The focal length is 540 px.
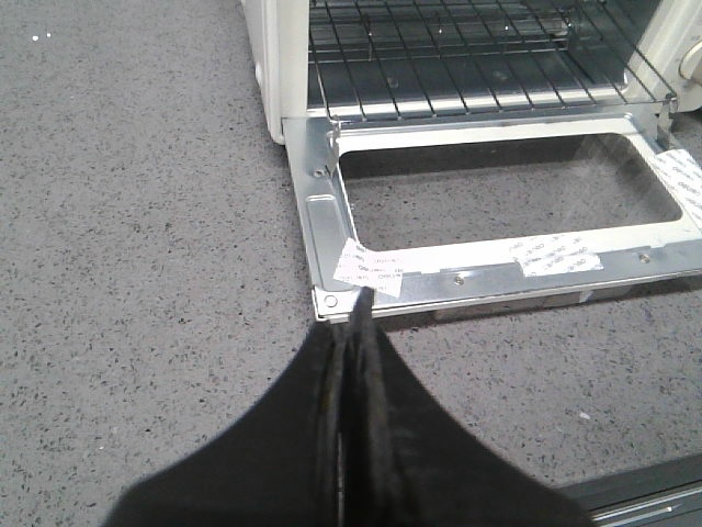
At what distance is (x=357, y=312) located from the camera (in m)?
0.131

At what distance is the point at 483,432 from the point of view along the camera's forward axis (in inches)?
11.11

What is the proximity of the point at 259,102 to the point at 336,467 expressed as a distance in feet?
1.332

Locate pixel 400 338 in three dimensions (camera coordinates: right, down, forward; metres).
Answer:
(0.029, 0.058, 0.315)

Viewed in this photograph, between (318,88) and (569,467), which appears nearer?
(569,467)

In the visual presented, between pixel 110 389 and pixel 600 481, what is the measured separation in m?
0.253

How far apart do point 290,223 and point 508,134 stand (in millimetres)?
170

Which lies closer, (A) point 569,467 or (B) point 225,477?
(B) point 225,477

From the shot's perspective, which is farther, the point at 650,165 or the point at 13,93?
the point at 13,93

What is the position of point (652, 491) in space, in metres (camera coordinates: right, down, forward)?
(0.149, 0.125, 0.268)

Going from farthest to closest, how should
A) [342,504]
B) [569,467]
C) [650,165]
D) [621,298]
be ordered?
[650,165] > [621,298] > [569,467] > [342,504]

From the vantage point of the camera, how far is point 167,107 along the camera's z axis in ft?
1.440

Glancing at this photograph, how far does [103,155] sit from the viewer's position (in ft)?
1.298

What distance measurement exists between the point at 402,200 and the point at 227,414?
0.191 m

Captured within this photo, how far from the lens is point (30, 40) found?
0.486m

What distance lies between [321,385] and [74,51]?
1.626 ft

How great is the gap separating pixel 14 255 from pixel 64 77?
0.630 feet

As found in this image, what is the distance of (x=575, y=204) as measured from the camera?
0.399 meters

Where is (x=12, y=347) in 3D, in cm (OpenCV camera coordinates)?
(-18.3, 5.8, 29.2)

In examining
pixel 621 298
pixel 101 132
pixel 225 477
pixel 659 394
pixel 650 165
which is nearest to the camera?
pixel 225 477

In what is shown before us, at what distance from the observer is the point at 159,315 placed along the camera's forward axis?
1.024 ft

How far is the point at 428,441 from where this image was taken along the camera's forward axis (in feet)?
0.239

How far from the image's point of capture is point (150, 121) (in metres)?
0.426
